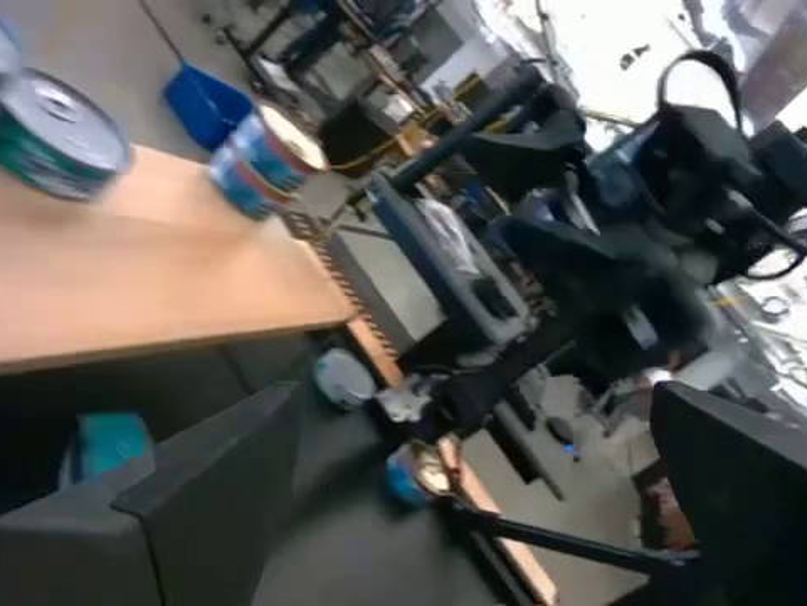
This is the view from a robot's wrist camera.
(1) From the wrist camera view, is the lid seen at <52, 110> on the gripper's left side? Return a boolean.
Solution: true
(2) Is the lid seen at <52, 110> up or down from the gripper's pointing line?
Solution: up
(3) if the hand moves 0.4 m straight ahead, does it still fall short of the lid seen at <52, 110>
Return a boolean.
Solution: false
